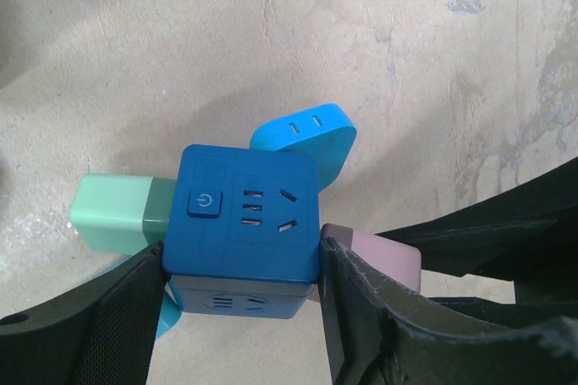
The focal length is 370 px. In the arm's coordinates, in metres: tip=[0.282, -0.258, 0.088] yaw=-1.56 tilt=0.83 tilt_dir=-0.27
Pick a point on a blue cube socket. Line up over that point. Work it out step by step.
Blue cube socket: at (240, 261)
Spot straight below the gripper: (248, 243)
Gap right in the image ≈ -0.006 m
Gap up in the image ≈ -0.003 m
Image right, in the arm's axes = (cos(yaw), sin(yaw)) = (cos(-1.56), sin(-1.56)) = (0.011, -1.000)
Image up, in the arm's axes = (-sin(yaw), cos(yaw)) = (1.000, 0.011)
Move = gap right × image right + gap up × image up = -0.006 × (0.011, -1.000) + (-0.003) × (1.000, 0.011) = (-0.003, 0.006) m
Goal = tip + move = (0.282, -0.258) + (-0.003, 0.006) = (0.279, -0.252) m
Length of the move = √((-0.003)² + 0.006²) = 0.007 m
Lined up to begin with (within 0.02 m)? 0.007 < 0.02, so yes
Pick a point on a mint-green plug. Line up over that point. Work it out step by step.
Mint-green plug: at (120, 210)
Spot straight below the gripper: (248, 243)
Gap right in the image ≈ -0.050 m
Gap up in the image ≈ 0.013 m
Image right, in the arm's axes = (cos(yaw), sin(yaw)) = (cos(-1.56), sin(-1.56)) = (0.011, -1.000)
Image up, in the arm's axes = (-sin(yaw), cos(yaw)) = (1.000, 0.011)
Move = gap right × image right + gap up × image up = -0.050 × (0.011, -1.000) + 0.013 × (1.000, 0.011) = (0.012, 0.050) m
Goal = tip + move = (0.282, -0.258) + (0.012, 0.050) = (0.294, -0.208) m
Length of the move = √(0.012² + 0.050²) = 0.051 m
Lined up to begin with (within 0.02 m)? 0.051 ≥ 0.02, so no
